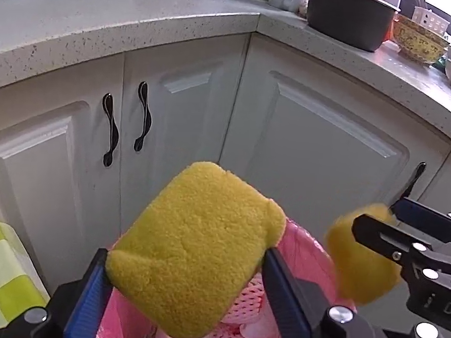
distance from camera to the yellow sponge near (199, 241)?
(A) 16.6 cm
(B) 11.6 cm
B
Could you tell me the width of the yellow sponge near (199, 241)?
(A) 2.5 cm
(B) 4.9 cm
B
